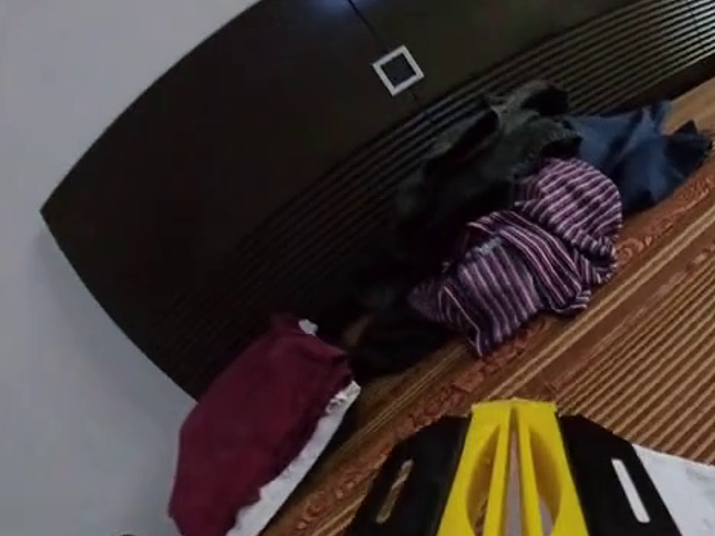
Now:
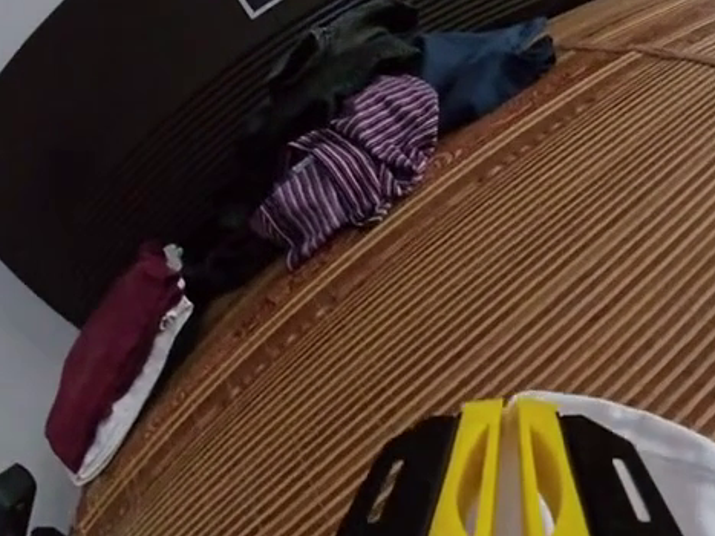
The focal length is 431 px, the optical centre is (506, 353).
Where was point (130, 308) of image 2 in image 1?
[285, 386]
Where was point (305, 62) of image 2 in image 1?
[480, 141]
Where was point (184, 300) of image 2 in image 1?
[352, 383]
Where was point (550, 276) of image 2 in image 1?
out of view
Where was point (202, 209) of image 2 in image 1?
[339, 286]
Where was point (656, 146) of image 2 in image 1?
out of view
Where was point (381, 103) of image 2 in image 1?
[563, 187]
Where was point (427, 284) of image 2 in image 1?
[666, 377]
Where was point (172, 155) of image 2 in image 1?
[309, 229]
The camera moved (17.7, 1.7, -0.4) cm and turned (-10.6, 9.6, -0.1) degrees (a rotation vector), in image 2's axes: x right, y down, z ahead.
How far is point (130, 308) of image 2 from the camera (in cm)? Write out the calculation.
Same point in image 1: (285, 386)
Lens distortion: too large to triangulate
Depth ≈ 52.0 cm
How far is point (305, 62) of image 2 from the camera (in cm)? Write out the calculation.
Same point in image 1: (480, 141)
Lens distortion: too large to triangulate
Depth ≈ 53.2 cm
